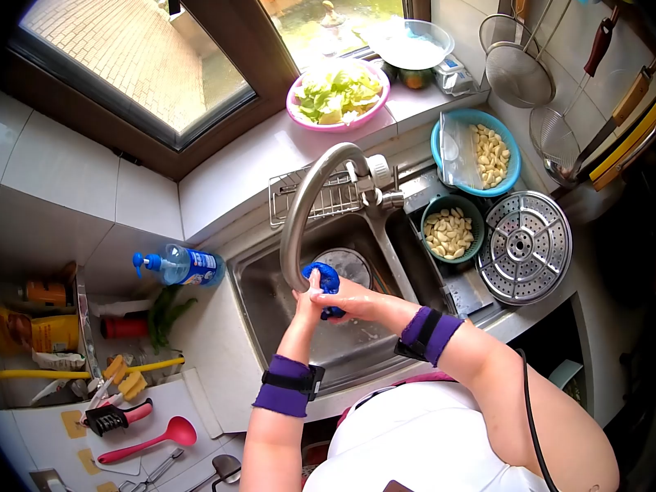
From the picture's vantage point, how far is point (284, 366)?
1.231 ft

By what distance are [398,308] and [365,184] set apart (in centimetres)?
21.6

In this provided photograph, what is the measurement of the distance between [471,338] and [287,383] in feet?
0.96

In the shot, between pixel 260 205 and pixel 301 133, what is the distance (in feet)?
0.66

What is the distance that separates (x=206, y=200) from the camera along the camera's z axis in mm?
609

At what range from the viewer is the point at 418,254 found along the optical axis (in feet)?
2.55

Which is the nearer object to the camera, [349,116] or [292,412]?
[292,412]

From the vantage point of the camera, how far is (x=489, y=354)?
0.903 ft

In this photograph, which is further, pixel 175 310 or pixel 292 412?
pixel 175 310

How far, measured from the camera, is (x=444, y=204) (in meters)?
0.60

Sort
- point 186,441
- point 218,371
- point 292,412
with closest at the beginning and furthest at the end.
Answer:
1. point 292,412
2. point 186,441
3. point 218,371

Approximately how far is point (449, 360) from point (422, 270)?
461mm

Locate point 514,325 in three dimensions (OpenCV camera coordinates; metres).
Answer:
(0.427, 0.182, 0.443)

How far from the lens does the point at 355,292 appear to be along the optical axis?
0.44m

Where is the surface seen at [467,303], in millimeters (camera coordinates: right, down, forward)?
(324, 134, 512)

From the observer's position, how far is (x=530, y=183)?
1.491ft

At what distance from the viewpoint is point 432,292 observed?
2.356ft

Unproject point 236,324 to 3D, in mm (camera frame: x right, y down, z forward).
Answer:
(-248, 212, 629)

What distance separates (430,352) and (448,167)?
37.7 centimetres

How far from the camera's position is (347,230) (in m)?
0.81

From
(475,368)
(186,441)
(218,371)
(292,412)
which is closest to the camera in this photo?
(475,368)

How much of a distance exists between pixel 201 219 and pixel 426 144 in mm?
609
